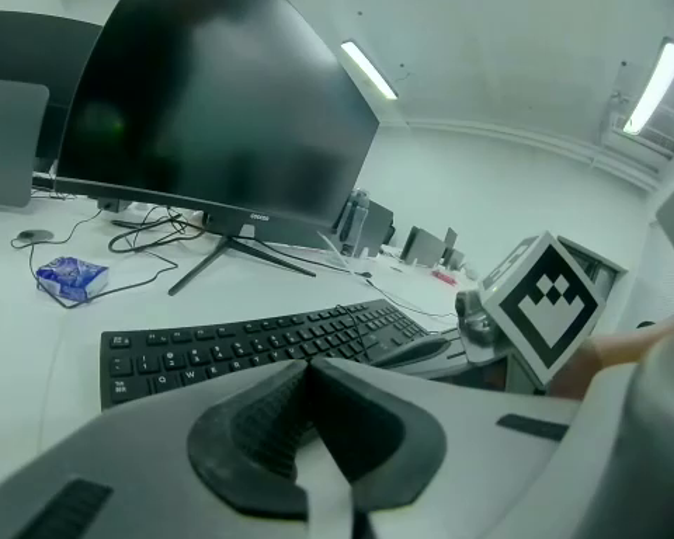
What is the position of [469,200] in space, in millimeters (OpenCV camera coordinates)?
(2016, -1004, 2897)

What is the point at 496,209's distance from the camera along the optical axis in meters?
2.692

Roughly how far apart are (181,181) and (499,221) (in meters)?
3.569

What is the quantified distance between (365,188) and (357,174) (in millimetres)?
3538

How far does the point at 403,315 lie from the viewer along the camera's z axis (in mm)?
418

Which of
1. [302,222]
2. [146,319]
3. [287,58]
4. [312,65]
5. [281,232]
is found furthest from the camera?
[281,232]

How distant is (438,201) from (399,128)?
1607 mm

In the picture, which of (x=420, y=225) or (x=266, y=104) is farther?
(x=420, y=225)

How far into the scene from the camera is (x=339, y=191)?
1.835 ft

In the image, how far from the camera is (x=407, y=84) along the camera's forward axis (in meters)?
2.746

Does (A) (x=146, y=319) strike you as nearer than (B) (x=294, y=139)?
Yes

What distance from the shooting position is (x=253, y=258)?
1.522ft

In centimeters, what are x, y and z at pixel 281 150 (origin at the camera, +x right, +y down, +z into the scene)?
(-9.5, -21.2, 33.6)

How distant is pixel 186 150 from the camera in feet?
0.675

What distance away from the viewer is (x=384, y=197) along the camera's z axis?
12.066ft

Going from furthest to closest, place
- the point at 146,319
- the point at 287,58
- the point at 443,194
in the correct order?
the point at 443,194, the point at 287,58, the point at 146,319

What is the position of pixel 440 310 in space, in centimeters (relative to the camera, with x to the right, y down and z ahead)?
(32.2, 13.0, 64.0)

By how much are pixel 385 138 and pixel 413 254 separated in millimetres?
3272

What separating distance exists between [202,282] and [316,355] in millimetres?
212

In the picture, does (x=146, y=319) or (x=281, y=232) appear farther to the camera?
(x=281, y=232)

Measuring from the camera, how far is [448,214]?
3084mm

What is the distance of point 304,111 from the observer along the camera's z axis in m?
0.325

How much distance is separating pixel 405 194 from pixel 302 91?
11.540 ft
